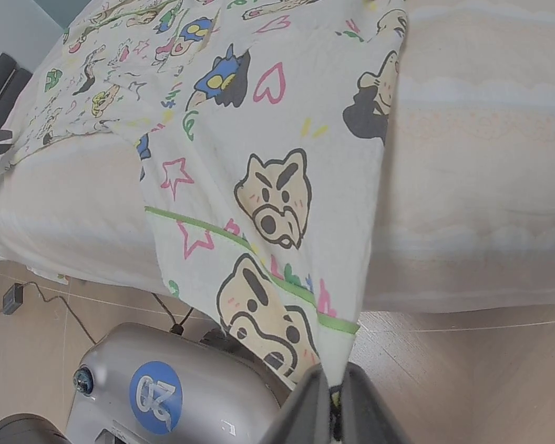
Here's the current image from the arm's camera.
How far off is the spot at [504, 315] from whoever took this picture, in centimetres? The spot at [504, 315] sits about 37.0 centimetres away.
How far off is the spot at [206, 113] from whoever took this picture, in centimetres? The spot at [206, 113] sits about 14.4 centimetres away.
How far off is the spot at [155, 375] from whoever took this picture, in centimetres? The spot at [155, 375] sits about 32.4 centimetres away.
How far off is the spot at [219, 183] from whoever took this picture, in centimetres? The spot at [219, 183] sits about 12.5 centimetres away.
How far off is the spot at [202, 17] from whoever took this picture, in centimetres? The spot at [202, 17] sits about 21.0 centimetres away.
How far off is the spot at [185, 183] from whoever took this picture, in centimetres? The spot at [185, 183] sits about 13.4 centimetres away.
